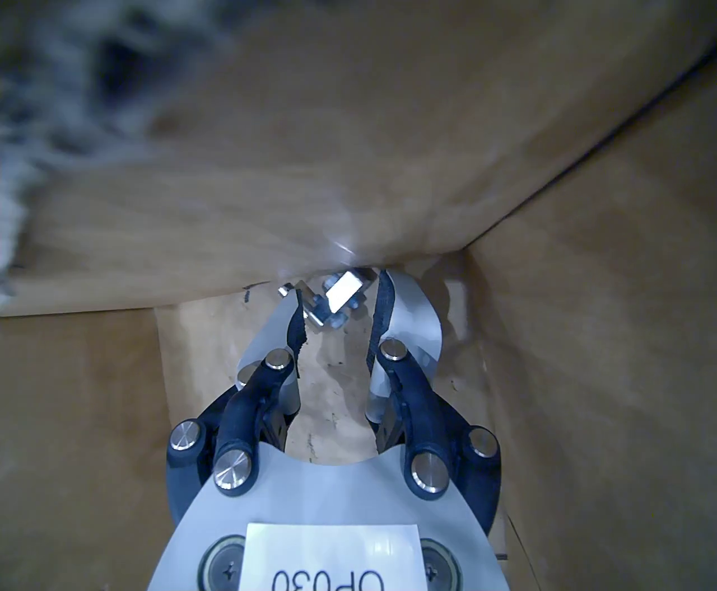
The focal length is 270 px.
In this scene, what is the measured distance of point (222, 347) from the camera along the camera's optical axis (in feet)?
0.632

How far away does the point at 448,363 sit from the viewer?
0.158 metres

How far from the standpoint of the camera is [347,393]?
0.165m

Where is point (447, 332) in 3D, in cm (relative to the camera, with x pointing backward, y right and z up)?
(-15.9, 6.6, -2.6)

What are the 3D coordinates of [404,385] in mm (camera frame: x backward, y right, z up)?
(-79, 20, -29)

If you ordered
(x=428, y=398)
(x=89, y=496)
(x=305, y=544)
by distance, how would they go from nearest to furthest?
1. (x=305, y=544)
2. (x=428, y=398)
3. (x=89, y=496)

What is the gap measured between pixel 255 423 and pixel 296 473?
0.017 metres

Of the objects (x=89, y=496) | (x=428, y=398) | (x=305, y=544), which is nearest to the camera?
(x=305, y=544)

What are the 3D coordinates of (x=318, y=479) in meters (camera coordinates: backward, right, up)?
(-0.061, -0.004, -0.043)

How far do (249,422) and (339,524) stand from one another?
0.104 feet

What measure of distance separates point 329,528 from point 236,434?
0.030m

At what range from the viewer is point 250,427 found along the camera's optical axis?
6.9 cm

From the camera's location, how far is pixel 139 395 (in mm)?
193

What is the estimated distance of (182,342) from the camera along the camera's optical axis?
0.671ft

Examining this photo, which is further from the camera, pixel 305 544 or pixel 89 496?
pixel 89 496

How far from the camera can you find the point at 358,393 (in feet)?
0.535

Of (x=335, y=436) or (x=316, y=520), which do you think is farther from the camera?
(x=335, y=436)

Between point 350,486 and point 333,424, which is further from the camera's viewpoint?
point 333,424

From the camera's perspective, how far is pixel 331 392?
168mm

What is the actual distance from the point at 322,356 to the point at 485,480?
0.115 m

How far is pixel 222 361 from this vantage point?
192 mm

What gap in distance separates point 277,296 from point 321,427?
0.290ft

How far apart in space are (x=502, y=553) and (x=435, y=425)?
15.9cm
